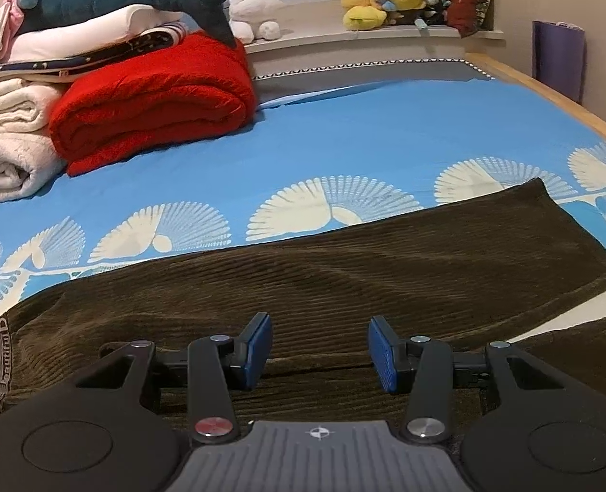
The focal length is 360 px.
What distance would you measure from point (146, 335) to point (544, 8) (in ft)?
6.225

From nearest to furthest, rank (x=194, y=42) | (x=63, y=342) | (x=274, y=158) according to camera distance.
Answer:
(x=63, y=342) < (x=274, y=158) < (x=194, y=42)

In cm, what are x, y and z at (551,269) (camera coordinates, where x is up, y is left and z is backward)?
(-3.3, -34.1, -41.3)

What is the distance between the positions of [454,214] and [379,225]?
12.4 centimetres

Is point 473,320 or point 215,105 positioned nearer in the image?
point 473,320

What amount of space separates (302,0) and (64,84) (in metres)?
1.652

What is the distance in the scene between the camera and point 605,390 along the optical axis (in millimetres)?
263

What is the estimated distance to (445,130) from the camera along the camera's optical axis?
78.1 centimetres

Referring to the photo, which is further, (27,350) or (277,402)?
(27,350)

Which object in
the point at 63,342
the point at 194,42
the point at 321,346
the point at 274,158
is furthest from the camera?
the point at 194,42

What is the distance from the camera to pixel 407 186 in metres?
0.622

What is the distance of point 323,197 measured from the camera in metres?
0.635

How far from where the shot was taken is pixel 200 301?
1.517 ft

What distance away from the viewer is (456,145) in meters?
0.719

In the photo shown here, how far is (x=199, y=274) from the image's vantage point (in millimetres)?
498

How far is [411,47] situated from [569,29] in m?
0.683

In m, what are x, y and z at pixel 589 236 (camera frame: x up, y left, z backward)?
(0.013, -0.448, -0.437)

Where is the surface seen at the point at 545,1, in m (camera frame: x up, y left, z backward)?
(1.124, -1.089, -1.085)

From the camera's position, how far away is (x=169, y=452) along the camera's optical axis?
50 mm

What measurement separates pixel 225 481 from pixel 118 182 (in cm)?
94.2

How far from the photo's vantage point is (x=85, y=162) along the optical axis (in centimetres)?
92.9

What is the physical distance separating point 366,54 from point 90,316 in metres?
1.349

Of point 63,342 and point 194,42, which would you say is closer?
point 63,342
